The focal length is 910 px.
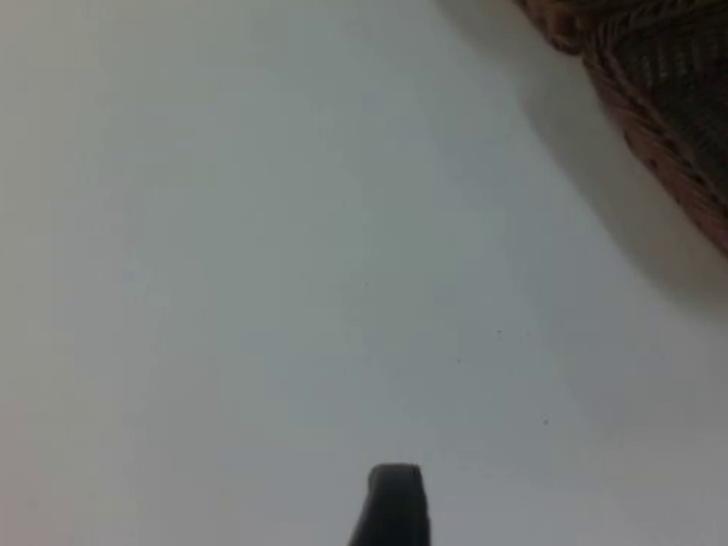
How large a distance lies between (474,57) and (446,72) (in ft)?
0.077

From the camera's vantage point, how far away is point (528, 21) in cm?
61.5

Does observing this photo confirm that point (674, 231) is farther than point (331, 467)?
Yes

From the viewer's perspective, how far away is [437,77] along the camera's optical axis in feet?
1.923

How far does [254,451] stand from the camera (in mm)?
444

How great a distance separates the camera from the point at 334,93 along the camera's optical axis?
578 mm

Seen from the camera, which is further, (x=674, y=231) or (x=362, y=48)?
(x=362, y=48)

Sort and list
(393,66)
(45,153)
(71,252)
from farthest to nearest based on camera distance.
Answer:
(393,66)
(45,153)
(71,252)

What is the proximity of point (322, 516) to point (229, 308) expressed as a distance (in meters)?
0.125

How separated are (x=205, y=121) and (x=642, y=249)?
0.268 meters

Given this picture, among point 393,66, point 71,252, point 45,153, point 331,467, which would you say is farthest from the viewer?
point 393,66

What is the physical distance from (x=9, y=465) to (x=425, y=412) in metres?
0.202

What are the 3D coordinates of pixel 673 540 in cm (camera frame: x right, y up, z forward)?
(14.0, -12.1, 42.2)

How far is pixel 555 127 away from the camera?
1.847 ft

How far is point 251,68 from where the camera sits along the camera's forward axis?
0.590 meters

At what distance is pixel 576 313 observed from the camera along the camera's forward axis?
0.489m

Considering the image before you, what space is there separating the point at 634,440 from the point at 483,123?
0.707 feet

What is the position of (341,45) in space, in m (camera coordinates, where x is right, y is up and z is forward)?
(-0.015, 0.149, 0.602)

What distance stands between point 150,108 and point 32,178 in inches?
3.31

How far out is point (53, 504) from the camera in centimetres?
42.7

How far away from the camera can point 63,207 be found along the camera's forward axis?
1.725 ft

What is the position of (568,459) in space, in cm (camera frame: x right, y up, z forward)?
(9.8, -9.0, 44.3)

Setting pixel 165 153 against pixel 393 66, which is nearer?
pixel 165 153
